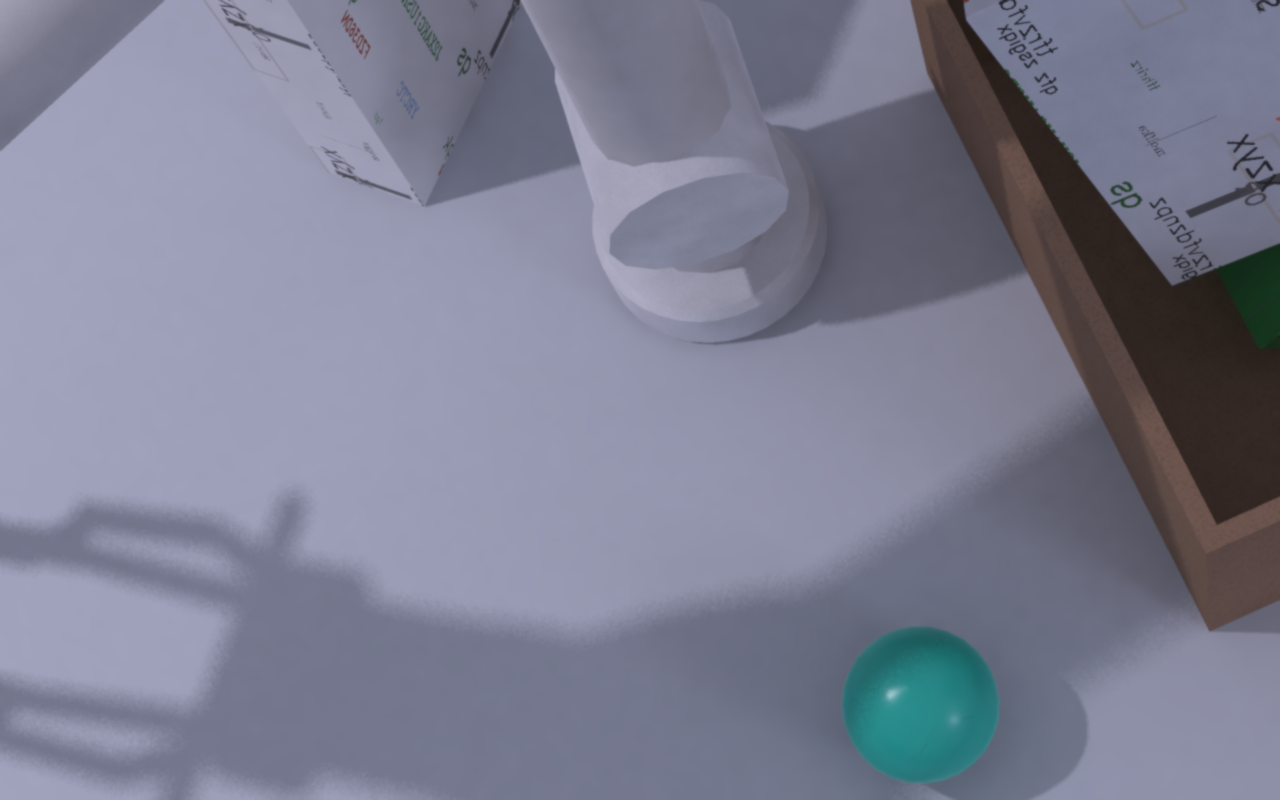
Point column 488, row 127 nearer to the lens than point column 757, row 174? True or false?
false

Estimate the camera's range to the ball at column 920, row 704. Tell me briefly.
Somewhere near 1.21 metres.

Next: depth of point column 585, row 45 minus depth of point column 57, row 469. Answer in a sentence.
My estimate is -0.28 metres.

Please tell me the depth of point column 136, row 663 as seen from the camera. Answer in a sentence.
It's roughly 1.35 metres from the lens.

